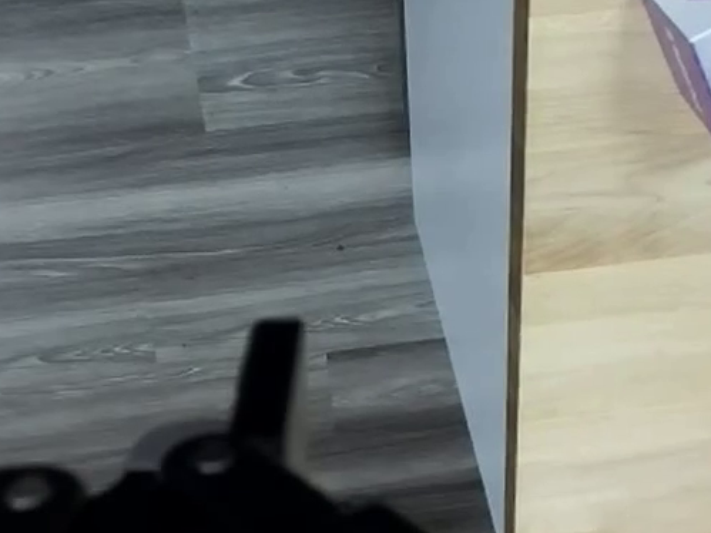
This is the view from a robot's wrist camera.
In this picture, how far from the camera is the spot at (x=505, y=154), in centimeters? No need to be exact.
Estimated at 63 centimeters.

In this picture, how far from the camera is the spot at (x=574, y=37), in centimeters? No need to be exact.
Estimated at 55 centimeters.

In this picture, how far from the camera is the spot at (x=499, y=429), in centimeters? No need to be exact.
Estimated at 78 centimeters.

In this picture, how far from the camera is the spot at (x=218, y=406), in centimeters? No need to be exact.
Estimated at 190 centimeters.

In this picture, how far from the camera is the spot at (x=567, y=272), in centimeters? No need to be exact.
Estimated at 64 centimeters.

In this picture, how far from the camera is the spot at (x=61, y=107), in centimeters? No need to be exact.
Estimated at 152 centimeters.

